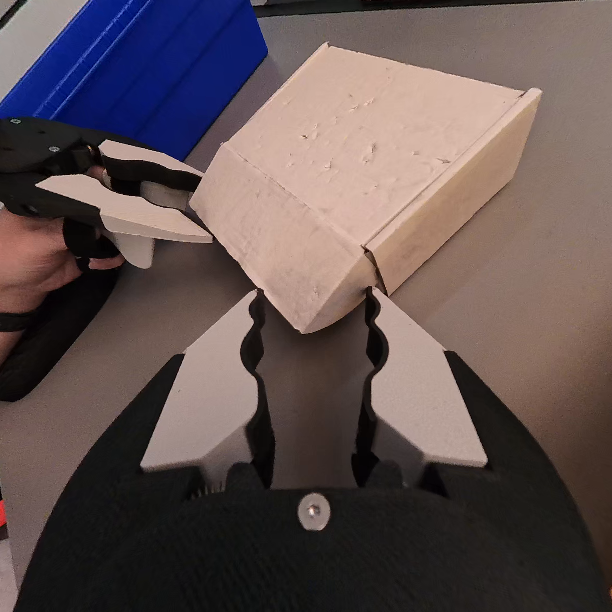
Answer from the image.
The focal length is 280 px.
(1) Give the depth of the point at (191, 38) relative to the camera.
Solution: 29.1 centimeters
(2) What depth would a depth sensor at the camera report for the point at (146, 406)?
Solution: 7.6 centimeters
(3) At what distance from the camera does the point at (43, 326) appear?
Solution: 29.6 centimeters
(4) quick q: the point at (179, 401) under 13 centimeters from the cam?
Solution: yes
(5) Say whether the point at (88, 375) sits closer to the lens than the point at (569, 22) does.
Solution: no
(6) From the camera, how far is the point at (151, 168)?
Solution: 22.6 centimeters
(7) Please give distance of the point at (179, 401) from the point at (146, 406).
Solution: 0.8 centimeters
